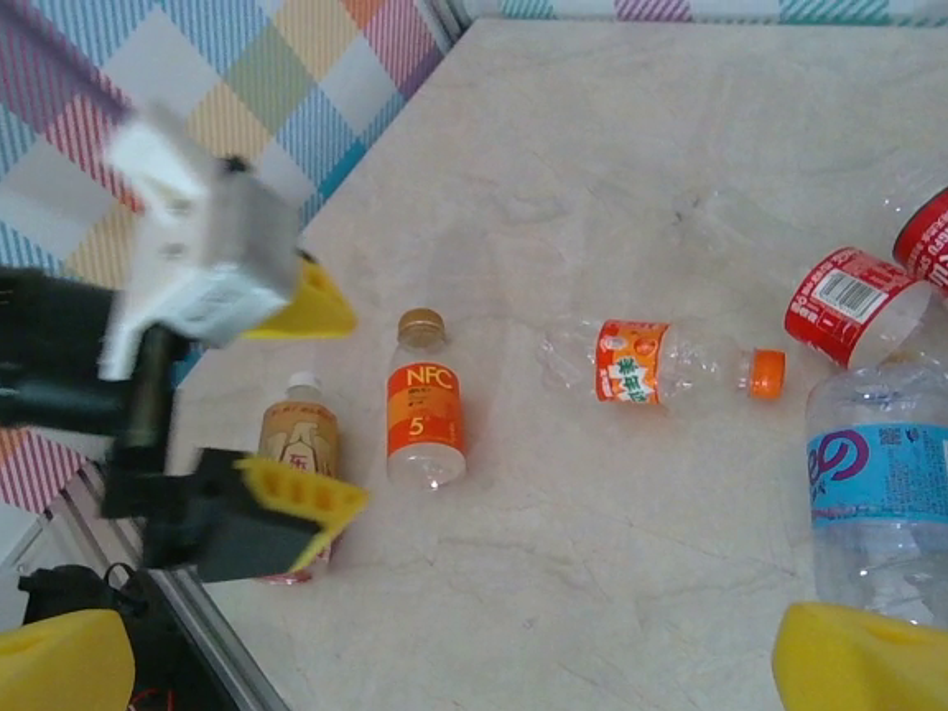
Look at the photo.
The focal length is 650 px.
[request] What is the lateral distance, with direction, from the gripper tips to the orange NFC bottle at (423,412), in inches? Answer in JSON. Positive means right.
[reply] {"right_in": -0.6}
[request] how far forward along the gripper's pointing direction is the blue-label bottle at (892,494) relative to the finger tips
Measure in inches. Answer in JSON.
[reply] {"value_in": 7.0}
[request] The brown-label bottle at (302,436) vs the red-label bottle at (851,297), closer to tool tip? Answer in JSON.
[reply] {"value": "red-label bottle"}
[request] Compute the distance along the gripper's forward axis from the finger tips to the orange-capped bottle at (654,362). Measure in inches. Answer in JSON.
[reply] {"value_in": 12.2}
